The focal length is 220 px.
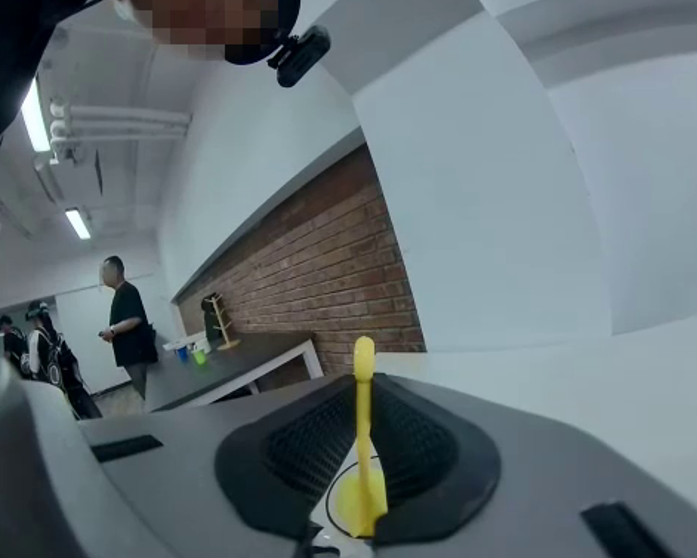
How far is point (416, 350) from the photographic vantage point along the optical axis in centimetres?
77.5

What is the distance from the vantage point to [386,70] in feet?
1.346

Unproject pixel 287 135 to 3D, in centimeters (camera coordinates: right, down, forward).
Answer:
(-24.4, -55.3, 75.9)

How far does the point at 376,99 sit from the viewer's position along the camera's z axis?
45.5 cm

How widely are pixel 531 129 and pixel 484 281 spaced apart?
30.8 centimetres

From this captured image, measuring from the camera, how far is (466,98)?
1.076 ft

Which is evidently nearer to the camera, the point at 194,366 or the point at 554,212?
the point at 554,212

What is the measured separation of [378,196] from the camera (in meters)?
0.728

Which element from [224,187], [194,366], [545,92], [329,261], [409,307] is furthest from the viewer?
[224,187]

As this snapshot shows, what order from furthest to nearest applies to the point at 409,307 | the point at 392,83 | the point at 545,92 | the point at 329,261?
the point at 329,261
the point at 409,307
the point at 392,83
the point at 545,92

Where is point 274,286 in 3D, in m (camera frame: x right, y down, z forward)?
(-0.436, 0.046, 1.292)

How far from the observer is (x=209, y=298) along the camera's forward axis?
198.5 centimetres

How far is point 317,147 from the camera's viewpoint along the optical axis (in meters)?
0.678

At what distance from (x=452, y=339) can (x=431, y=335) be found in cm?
5.2

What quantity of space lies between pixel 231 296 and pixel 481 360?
6.161ft

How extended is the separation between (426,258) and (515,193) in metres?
0.228

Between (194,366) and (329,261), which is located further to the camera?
(194,366)

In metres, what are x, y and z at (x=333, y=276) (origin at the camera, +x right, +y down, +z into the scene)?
(-0.064, -0.012, 0.954)

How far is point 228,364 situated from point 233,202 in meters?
0.853

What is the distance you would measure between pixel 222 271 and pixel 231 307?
31.6 cm

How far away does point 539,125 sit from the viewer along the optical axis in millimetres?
261

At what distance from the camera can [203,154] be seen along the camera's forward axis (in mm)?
1371

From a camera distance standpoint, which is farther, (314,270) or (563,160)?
(314,270)
